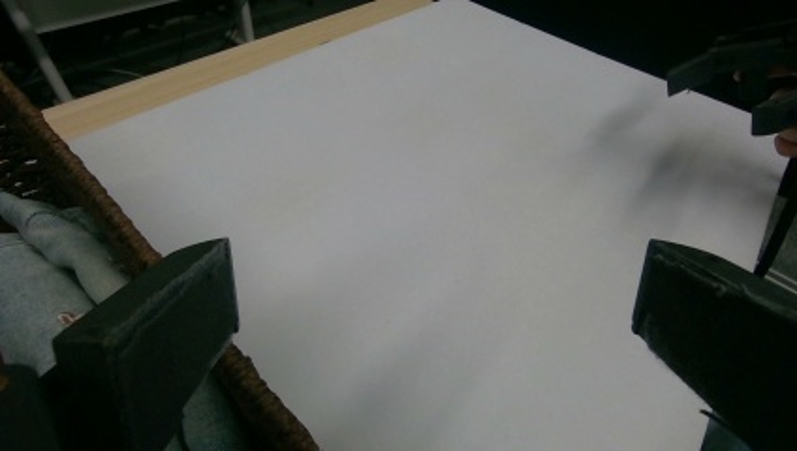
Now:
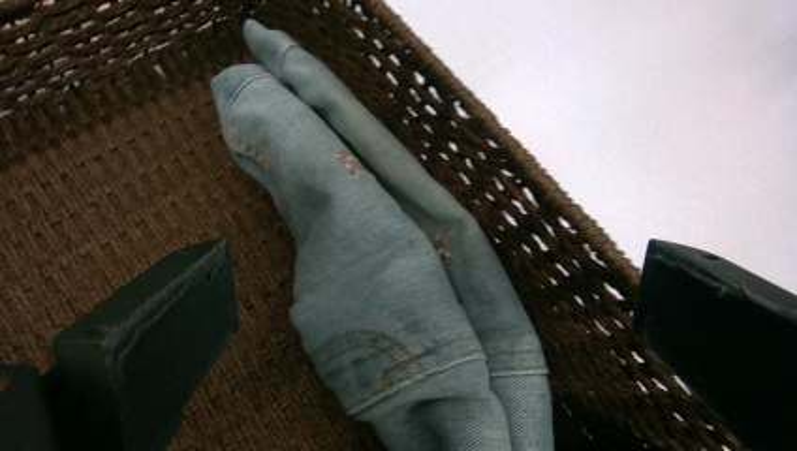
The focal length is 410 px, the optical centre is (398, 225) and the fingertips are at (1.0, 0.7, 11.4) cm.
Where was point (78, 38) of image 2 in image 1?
out of view
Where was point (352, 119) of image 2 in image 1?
[89, 275]
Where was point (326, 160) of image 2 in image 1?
[43, 323]
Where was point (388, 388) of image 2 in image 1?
out of view
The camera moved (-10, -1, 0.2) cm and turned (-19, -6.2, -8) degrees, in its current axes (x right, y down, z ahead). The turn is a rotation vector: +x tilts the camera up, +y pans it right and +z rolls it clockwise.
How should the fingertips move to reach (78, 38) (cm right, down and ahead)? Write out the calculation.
In image 1: out of view, so can't triangulate
Estimated depth ≈ 23.9 cm
Right of the camera ≈ -18.9 cm
Down from the camera ≈ -11.1 cm
Offset = (right, down, depth) − fingertips = (-18.9, -11.1, 23.9) − (1.0, 0.7, 11.4) = (-19.9, -11.8, 12.5) cm
Would the fingertips close on that exact spot? no
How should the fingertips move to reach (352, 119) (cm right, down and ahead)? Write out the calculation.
In image 1: (89, 275)
Lens distortion: small
Without the rotation = (89, 275) rotated by (19, 6.2, 8) degrees = (151, 100)
Parallax in x = 151 − 352 = -201 px
Pixels from centre = 151 − 398 = -247 px
Depth = (focal length × move right − pixels from centre × move ahead) ÷ parallax = (410 × (-10) − (-247) × 0.2) ÷ (-201) = (-4100 − (-49.4)) ÷ (-201) = -4050.6 ÷ (-201) = 20.2 cm
Right of the camera = (x − centre x) × depth ÷ focal length = (352 − 398) × 20.2 ÷ 410 = -2.3 cm
Down from the camera = (y − centre y) × depth ÷ focal length = (119 − 225) × 20.2 ÷ 410 = -5.2 cm
Offset = (right, down, depth) − fingertips = (-2.3, -5.2, 20.2) − (1.0, 0.7, 11.4) = (-3.3, -5.9, 8.8) cm
Would the fingertips close on that exact spot? no
